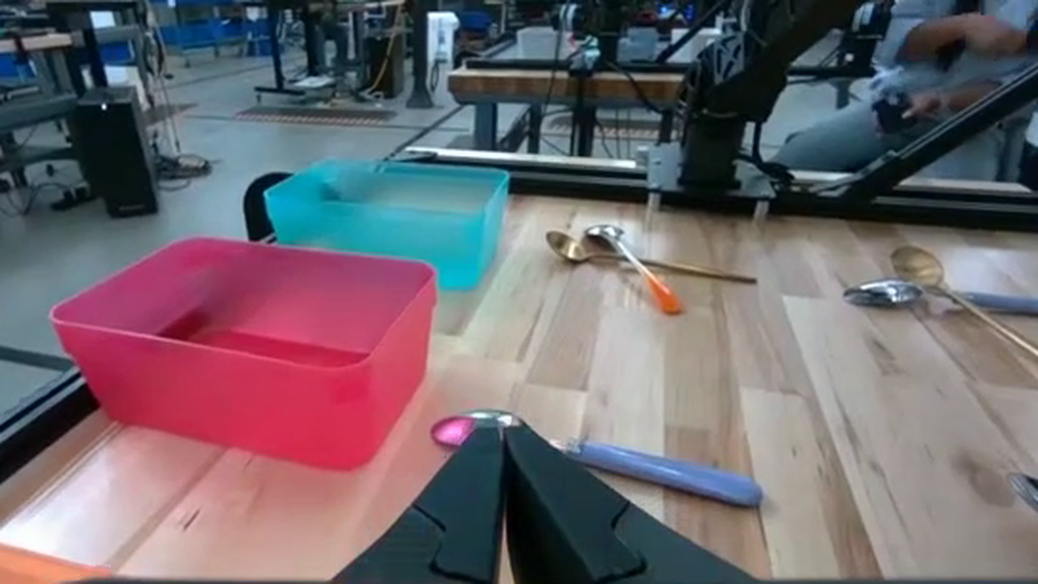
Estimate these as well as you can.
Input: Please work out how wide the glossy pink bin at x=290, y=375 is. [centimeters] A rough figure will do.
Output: 19 centimetres
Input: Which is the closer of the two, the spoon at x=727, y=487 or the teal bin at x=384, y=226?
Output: the spoon
